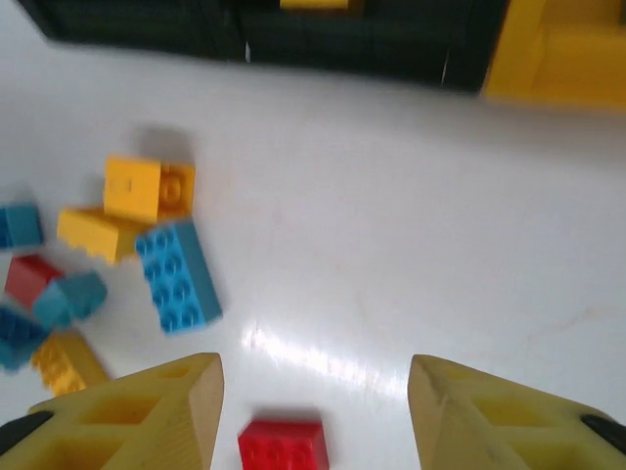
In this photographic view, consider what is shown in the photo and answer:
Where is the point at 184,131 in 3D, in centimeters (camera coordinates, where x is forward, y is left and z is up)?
(23.6, 7.8, 6.3)

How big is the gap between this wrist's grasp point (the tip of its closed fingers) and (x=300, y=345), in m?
0.136

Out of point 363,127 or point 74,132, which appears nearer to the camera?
point 363,127

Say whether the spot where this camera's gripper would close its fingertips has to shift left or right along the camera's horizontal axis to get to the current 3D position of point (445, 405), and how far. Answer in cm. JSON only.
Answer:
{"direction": "right", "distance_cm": 2.4}

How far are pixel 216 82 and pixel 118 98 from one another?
74mm

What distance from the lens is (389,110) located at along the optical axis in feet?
0.639

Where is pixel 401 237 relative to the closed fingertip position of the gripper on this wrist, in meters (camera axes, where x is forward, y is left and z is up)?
(0.106, -0.046, 0.032)

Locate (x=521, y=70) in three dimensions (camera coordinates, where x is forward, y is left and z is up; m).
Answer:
(0.140, -0.077, 0.061)

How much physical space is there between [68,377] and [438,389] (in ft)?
0.924

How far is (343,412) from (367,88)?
18.0cm

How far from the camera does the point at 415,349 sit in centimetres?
20.4

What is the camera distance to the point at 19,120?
28.1 centimetres

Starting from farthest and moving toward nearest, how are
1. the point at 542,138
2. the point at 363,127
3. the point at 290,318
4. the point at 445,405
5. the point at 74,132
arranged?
the point at 74,132 → the point at 290,318 → the point at 363,127 → the point at 542,138 → the point at 445,405

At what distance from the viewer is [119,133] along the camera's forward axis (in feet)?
0.825

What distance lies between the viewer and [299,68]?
0.584 ft

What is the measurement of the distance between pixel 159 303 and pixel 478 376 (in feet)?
0.641

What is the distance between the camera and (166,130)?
239 millimetres

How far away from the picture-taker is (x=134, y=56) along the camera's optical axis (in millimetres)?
241

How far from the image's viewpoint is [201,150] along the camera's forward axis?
233 millimetres

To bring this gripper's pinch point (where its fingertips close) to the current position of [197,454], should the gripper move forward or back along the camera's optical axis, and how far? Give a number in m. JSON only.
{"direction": "back", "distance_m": 0.018}

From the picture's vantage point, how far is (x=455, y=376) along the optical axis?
79 millimetres

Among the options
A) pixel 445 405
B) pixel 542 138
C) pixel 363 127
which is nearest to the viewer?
pixel 445 405

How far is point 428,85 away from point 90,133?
0.223 m

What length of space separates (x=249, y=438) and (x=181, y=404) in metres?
0.179

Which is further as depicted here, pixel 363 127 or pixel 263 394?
pixel 263 394

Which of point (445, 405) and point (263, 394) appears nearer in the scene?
point (445, 405)

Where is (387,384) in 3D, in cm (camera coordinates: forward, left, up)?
(21.1, -4.2, -8.2)
